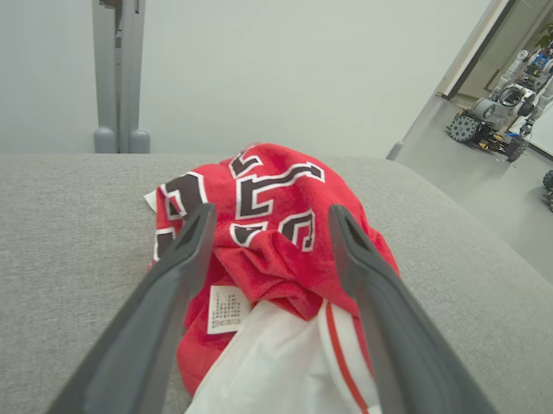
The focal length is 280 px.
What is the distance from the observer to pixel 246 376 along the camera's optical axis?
14.2 cm

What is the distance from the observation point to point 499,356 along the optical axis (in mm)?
279

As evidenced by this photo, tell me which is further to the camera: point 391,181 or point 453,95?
point 453,95

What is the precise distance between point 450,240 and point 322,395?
14.54 inches

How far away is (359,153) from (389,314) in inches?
40.74

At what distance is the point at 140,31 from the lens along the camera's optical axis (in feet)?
1.547

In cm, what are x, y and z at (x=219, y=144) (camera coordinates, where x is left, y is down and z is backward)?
(14.8, -16.3, -71.7)

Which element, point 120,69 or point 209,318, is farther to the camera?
point 120,69

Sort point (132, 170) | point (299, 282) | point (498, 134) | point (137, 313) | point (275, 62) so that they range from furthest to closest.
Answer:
point (498, 134)
point (275, 62)
point (132, 170)
point (299, 282)
point (137, 313)

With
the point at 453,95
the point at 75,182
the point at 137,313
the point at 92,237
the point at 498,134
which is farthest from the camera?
the point at 453,95

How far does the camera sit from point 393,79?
856 millimetres

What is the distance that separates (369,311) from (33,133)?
0.667 m

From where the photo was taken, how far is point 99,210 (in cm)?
24.0

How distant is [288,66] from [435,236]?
49.3 centimetres

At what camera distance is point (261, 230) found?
0.477 feet

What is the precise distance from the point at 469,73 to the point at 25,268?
529.0cm

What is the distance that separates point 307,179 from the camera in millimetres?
143

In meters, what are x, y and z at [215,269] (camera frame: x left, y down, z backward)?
(0.036, 0.037, -0.164)

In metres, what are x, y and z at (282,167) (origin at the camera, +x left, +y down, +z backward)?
(-0.003, -0.022, -0.155)

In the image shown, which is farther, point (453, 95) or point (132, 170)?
point (453, 95)

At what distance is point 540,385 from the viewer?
273mm

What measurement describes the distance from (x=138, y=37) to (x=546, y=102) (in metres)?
3.354

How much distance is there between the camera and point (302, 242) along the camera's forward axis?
0.460ft
